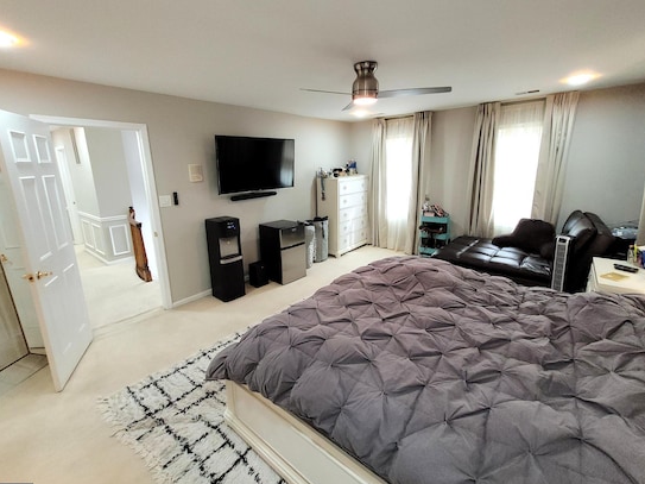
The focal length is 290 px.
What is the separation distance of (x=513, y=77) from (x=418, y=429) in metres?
3.25

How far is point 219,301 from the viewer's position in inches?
145

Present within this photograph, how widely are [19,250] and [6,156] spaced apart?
1.02 metres

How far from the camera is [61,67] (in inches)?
84.9

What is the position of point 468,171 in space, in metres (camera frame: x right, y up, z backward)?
(2.33, 1.13, -4.58)

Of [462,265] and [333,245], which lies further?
[333,245]

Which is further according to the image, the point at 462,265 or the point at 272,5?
the point at 462,265

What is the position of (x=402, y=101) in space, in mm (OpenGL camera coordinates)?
(1039, 1843, -3697)

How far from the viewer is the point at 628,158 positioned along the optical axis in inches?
134

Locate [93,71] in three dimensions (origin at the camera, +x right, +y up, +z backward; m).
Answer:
(-1.88, 1.40, -2.28)

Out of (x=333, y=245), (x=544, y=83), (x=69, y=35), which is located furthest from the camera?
(x=333, y=245)

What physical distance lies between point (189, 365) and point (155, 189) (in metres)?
1.91

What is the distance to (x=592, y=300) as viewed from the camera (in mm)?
1734

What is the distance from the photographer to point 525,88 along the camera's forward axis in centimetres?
327

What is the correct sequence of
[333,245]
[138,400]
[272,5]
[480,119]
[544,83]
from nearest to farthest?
[272,5] < [138,400] < [544,83] < [480,119] < [333,245]

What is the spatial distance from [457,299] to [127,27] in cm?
262

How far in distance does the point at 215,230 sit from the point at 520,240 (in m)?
4.04

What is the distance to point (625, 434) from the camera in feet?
3.19

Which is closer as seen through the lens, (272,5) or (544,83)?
(272,5)

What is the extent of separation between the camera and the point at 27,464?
5.66 feet

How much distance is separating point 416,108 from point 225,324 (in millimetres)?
4003

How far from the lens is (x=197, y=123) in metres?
3.40

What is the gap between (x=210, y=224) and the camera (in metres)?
3.56
